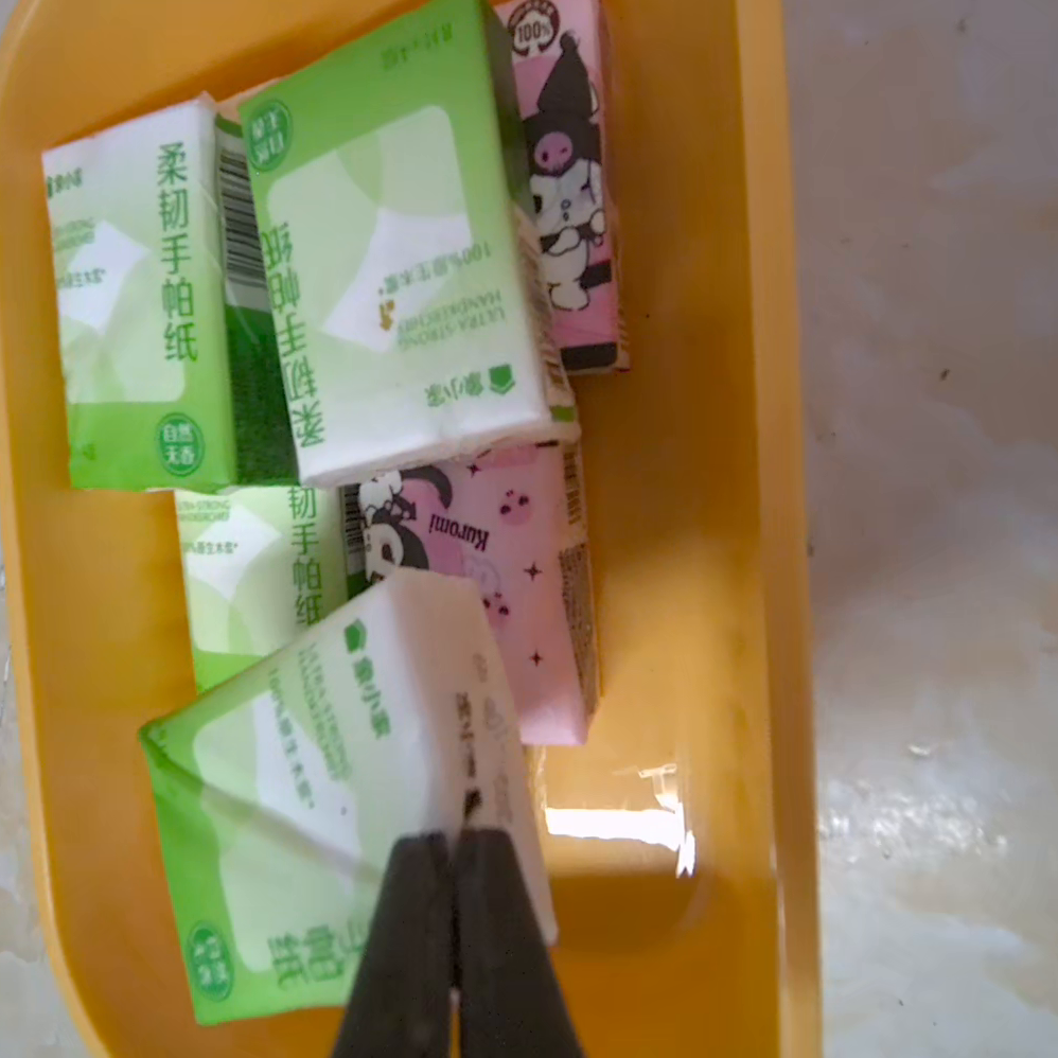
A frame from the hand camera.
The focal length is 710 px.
**Looking at the top green packet at (385,136), how wide is it? Answer in cm.**
Something like 5.2cm.

**What's the straight distance from the top green packet at (385,136) over to the pink packet at (554,21)? Answer in cm.**
I'd say 4.8cm.

